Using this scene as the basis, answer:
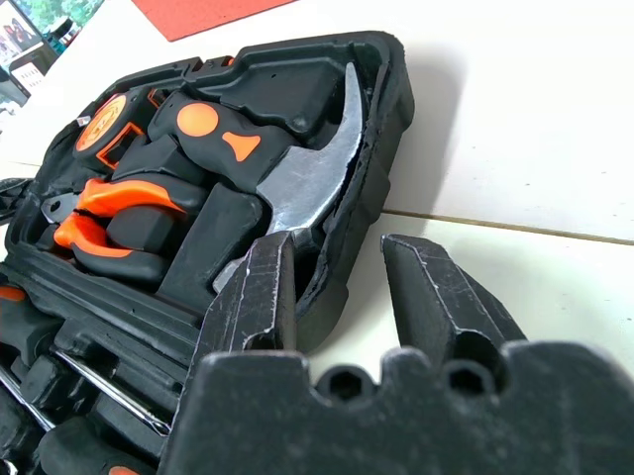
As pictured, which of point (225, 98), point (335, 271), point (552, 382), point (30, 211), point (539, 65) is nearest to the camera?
point (552, 382)

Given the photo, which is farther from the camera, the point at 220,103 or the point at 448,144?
the point at 220,103

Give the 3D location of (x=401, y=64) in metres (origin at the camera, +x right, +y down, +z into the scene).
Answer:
(0.034, -0.066, 0.148)

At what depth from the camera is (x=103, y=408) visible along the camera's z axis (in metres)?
0.157

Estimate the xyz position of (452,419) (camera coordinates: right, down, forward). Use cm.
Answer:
(1.8, 2.3, 4.9)

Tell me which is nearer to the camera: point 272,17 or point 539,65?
point 539,65

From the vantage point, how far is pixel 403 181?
0.543ft

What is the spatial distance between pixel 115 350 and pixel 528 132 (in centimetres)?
18.6

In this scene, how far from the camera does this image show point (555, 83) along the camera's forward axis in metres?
0.154

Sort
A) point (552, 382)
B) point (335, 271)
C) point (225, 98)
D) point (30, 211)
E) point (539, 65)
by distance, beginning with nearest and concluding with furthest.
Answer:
point (552, 382) → point (335, 271) → point (539, 65) → point (225, 98) → point (30, 211)

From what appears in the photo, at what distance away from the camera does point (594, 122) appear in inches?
5.45

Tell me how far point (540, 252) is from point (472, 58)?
0.105 meters

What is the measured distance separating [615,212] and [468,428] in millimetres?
110

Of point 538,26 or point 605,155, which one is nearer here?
point 605,155

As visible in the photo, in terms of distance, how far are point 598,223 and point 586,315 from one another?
3.1 cm

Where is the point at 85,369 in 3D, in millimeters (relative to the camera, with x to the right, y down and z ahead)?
(-99, 58, 166)

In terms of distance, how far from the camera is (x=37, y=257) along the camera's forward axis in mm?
211

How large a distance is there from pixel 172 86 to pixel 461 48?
168 millimetres

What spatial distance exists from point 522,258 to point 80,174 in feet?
0.824

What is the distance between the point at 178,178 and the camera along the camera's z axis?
0.190m

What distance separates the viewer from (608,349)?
10.6 centimetres

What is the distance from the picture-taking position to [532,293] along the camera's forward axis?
0.121 m

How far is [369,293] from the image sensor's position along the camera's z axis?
14.4 centimetres
